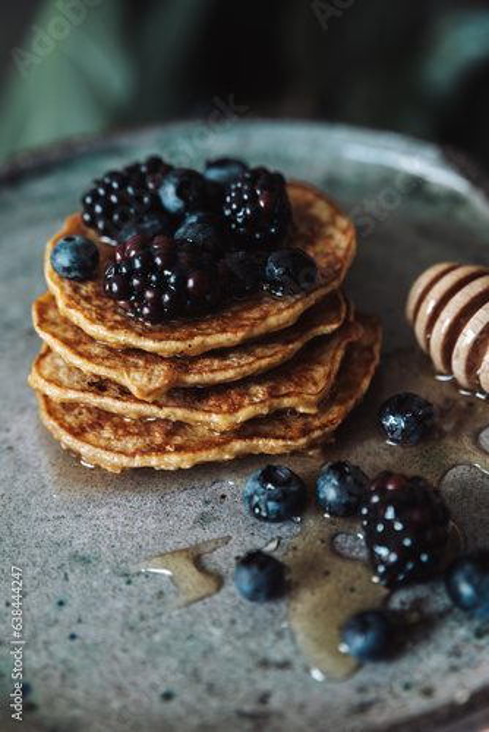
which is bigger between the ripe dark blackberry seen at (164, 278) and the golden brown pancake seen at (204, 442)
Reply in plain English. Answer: Judging true size, the larger of the ripe dark blackberry seen at (164, 278) and the golden brown pancake seen at (204, 442) is the golden brown pancake.
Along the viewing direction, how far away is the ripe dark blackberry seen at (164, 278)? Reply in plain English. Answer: The distance between the camera and the ripe dark blackberry seen at (164, 278) comes out to 27.4 centimetres.
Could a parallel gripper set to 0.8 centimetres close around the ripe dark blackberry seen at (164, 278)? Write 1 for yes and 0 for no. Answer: 0
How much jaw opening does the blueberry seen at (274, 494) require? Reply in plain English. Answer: The real width of the blueberry seen at (274, 494) is roughly 1.4 centimetres.
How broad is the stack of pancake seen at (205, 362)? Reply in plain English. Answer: The stack of pancake seen at (205, 362) has a width of 8.4 centimetres.
